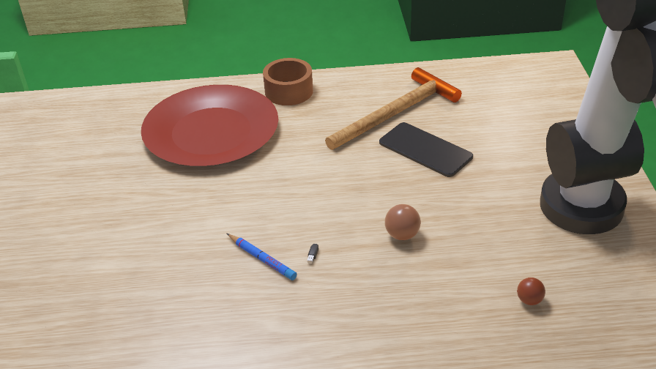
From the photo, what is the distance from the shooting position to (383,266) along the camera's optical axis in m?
1.26

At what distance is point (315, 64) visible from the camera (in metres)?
2.83

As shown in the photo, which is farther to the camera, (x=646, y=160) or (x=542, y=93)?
(x=646, y=160)

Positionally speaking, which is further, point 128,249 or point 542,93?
point 542,93

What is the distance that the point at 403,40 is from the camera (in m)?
2.93

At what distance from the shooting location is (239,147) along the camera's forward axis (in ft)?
4.89

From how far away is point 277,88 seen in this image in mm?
1576

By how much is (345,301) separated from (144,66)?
186.7 centimetres

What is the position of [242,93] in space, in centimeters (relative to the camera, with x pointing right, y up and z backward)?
(-16.6, 17.7, -160.5)

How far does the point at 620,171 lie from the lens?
124.0 centimetres

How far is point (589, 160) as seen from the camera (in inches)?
47.79

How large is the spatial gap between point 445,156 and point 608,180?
0.29 meters

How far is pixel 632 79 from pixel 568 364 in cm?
38.6

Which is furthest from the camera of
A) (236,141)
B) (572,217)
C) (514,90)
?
(514,90)

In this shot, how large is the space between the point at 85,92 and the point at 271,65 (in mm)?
381

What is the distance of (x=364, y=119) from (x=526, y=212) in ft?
1.14

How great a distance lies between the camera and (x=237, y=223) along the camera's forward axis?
4.422 ft

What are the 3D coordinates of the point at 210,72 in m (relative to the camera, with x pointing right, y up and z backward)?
(-0.400, 0.380, -2.814)

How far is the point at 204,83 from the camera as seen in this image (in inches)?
65.62

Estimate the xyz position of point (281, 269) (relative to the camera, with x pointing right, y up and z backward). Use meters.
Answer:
(-0.070, -0.128, -1.249)

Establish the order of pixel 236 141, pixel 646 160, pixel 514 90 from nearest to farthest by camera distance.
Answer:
pixel 236 141 → pixel 514 90 → pixel 646 160

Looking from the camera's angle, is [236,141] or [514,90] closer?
[236,141]

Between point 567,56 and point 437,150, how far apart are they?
0.43 metres
